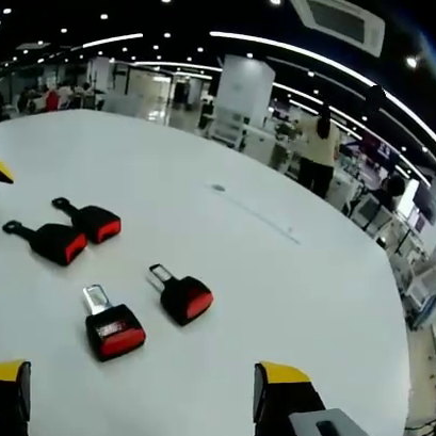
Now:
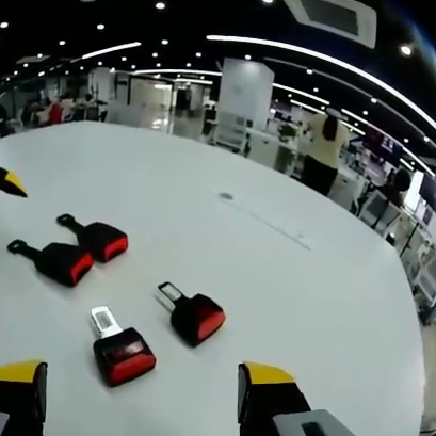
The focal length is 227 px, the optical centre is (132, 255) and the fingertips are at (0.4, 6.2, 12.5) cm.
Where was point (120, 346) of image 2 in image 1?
[112, 322]
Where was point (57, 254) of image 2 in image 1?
[51, 234]
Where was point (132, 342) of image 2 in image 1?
[123, 318]
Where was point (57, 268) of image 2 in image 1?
[51, 247]
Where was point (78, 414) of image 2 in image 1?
[67, 393]
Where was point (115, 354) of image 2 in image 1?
[107, 329]
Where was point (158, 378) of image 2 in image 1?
[147, 355]
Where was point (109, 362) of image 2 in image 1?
[100, 337]
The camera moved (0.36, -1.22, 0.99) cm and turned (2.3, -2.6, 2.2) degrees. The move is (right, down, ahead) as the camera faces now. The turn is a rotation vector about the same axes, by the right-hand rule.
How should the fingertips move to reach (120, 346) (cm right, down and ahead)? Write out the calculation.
Same point in image 1: (112, 322)
Lens distortion: too large to triangulate
Depth by eye ≈ 20.2 cm
Right of the camera ≈ -1.2 cm
Down from the camera ≈ 8.6 cm
Offset = (right, down, depth) - fingertips = (-1.2, 8.6, 20.2) - (0.4, 6.2, 12.5) = (-1.6, 2.4, 7.7) cm
If I closed now, would that point be between the fingertips? no
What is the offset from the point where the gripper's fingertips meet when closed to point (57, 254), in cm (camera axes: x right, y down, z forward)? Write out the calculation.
Same point in image 1: (51, 234)
Lens distortion: small
Corrected for the turn = (51, 234) rotated by (-2.3, 2.6, -2.2) degrees = (62, 246)
Parallax in y = 246 - 254 = -8 px, too small to triangulate
Depth by eye ≈ 29.4 cm
Right of the camera ≈ -10.2 cm
Down from the camera ≈ -0.2 cm
Offset = (right, down, depth) - fingertips = (-10.2, -0.2, 29.4) - (0.4, 6.2, 12.5) = (-10.6, -6.4, 16.9) cm
If I closed now, would that point be between the fingertips? no
